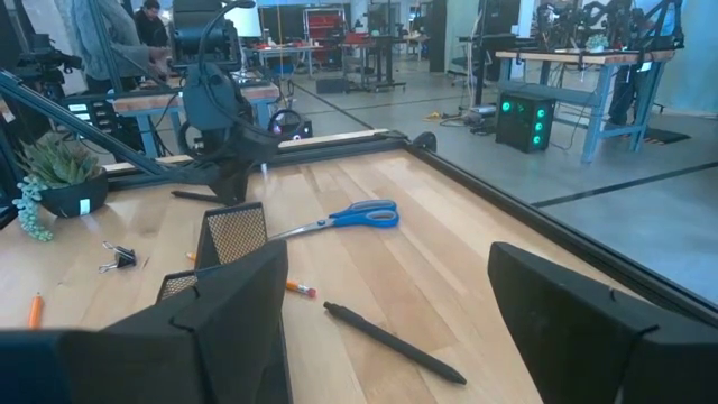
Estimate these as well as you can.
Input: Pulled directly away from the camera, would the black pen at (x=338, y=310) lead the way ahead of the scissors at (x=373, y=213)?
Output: No
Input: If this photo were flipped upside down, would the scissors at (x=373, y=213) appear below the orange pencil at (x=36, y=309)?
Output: Yes
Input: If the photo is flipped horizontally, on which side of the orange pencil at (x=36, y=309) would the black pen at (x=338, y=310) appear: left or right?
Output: Left
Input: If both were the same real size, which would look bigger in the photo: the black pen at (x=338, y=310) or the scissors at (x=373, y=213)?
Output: The black pen
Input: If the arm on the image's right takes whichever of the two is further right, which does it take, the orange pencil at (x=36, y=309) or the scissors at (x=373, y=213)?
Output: The scissors
